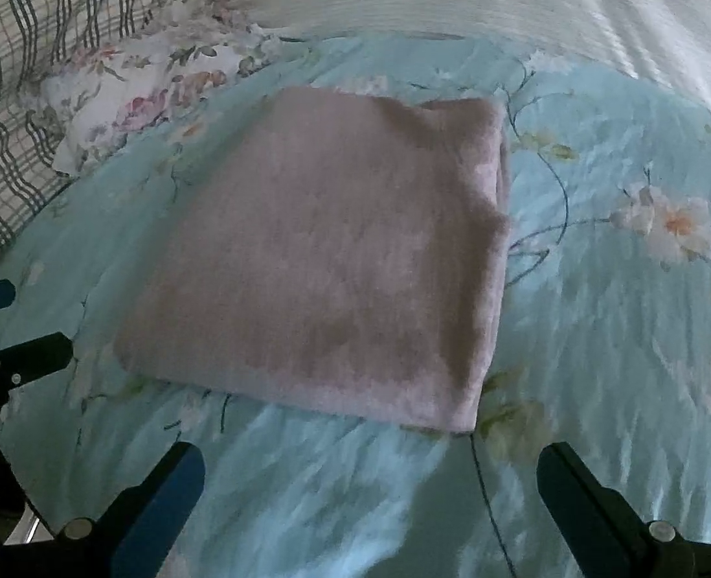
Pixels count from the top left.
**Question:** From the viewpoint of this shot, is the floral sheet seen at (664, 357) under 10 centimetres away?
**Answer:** No.

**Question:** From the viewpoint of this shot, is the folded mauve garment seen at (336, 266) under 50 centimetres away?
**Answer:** Yes.

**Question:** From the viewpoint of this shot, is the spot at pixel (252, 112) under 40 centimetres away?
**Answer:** No.

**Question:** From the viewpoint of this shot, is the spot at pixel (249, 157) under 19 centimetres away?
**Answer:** No.

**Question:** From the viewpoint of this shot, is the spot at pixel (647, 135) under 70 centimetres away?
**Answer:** Yes.

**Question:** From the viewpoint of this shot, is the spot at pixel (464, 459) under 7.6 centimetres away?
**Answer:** No.

